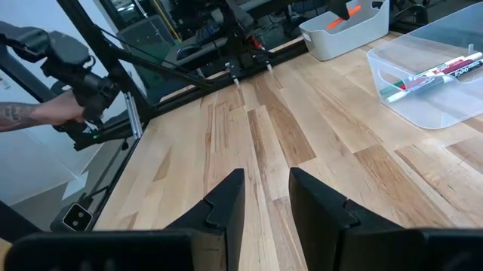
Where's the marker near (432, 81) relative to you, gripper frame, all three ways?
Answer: Looks like 27.3 cm right, 0.3 cm up and 28.2 cm forward.
